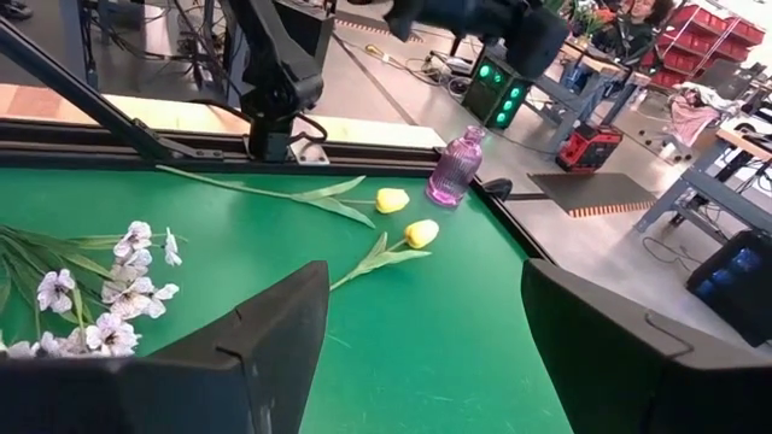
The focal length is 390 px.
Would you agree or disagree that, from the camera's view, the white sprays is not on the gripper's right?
agree
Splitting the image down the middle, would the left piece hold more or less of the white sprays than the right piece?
more
